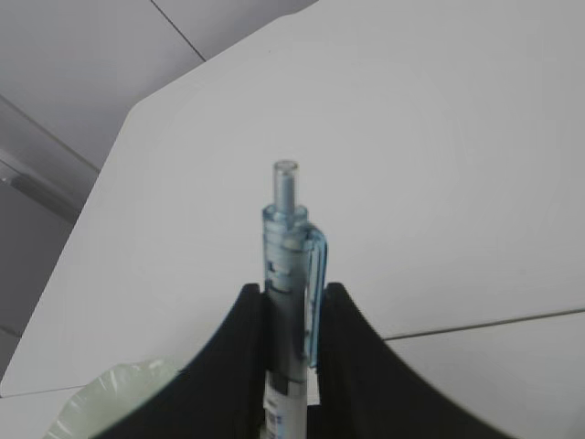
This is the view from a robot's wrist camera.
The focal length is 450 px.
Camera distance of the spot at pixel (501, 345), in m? 0.279 metres.
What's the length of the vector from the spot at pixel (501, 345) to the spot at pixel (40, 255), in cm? 124.2 centimetres.
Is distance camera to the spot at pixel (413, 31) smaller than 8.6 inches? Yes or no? No.
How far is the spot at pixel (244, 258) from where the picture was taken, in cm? 47.2 centimetres.
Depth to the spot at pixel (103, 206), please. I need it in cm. 77.7 centimetres.
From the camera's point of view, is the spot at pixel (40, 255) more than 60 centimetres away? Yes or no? Yes.
